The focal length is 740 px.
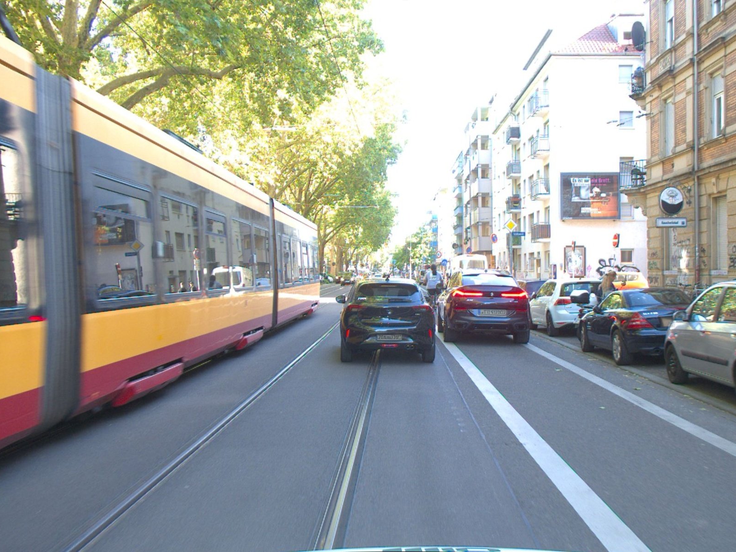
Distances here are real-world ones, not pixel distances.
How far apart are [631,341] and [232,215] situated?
7153 millimetres

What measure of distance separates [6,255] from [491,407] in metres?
5.50

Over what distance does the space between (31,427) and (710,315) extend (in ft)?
27.7

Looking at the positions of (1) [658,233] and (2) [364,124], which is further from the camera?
(2) [364,124]

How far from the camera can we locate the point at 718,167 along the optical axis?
22659 millimetres

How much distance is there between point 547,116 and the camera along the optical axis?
48.0 m

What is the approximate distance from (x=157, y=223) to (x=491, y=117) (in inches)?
2711

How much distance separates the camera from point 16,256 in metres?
5.68

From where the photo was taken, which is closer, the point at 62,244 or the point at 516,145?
the point at 62,244

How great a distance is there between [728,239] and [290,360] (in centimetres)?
1605

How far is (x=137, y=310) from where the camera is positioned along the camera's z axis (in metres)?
8.19

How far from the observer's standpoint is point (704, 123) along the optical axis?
24.0 metres

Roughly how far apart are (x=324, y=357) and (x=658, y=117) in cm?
1972

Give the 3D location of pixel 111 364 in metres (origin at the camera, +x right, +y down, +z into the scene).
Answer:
(-2.53, 0.83, 7.46)

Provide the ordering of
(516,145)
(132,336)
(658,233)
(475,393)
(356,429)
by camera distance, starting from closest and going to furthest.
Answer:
1. (356,429)
2. (132,336)
3. (475,393)
4. (658,233)
5. (516,145)

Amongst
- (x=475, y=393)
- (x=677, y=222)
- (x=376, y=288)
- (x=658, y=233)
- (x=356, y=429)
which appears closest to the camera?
(x=356, y=429)

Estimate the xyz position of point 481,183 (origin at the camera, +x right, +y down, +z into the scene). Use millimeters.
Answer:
(11531, -8897, 74691)

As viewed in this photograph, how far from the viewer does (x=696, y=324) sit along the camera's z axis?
10104 mm

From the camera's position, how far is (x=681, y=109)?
25.6 m

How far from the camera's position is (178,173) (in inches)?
392

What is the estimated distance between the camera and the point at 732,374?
29.1ft

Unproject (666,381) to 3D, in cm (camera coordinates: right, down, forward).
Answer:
(447, 151, 1094)

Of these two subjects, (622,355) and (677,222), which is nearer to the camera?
(622,355)
